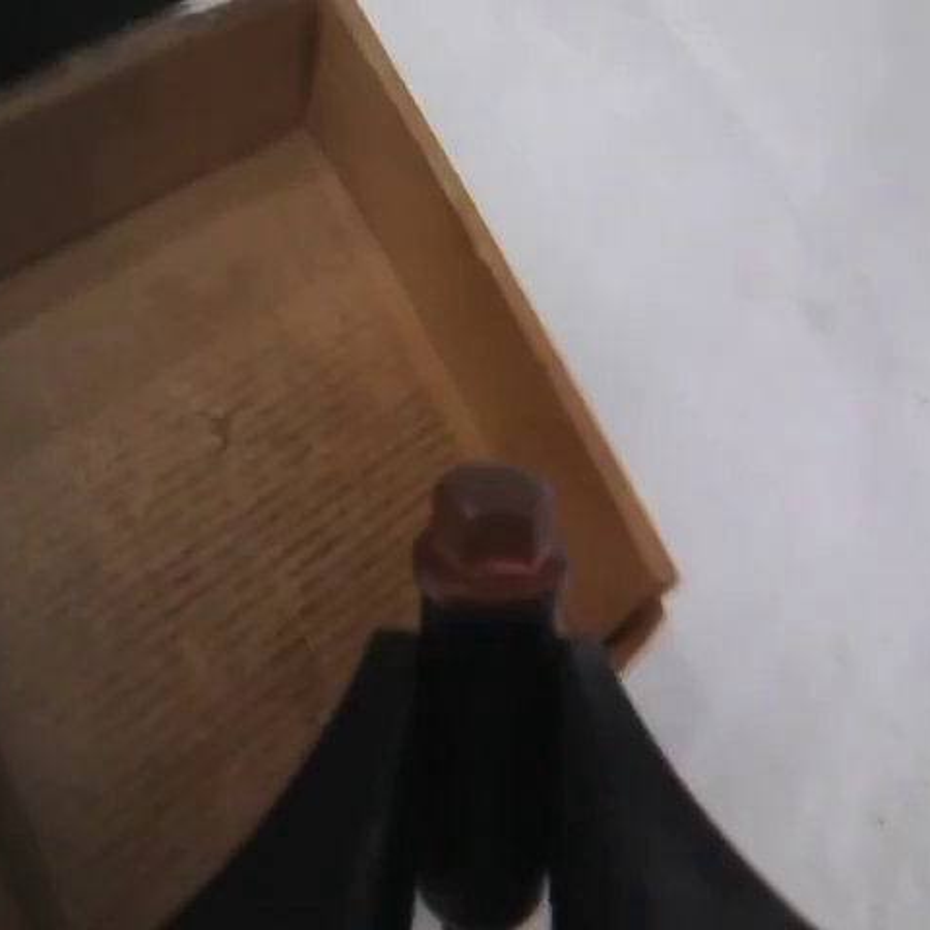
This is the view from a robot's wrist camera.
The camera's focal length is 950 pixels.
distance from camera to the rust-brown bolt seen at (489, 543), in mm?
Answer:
The depth is 100 mm.
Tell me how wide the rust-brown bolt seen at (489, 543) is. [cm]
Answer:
About 1.4 cm.
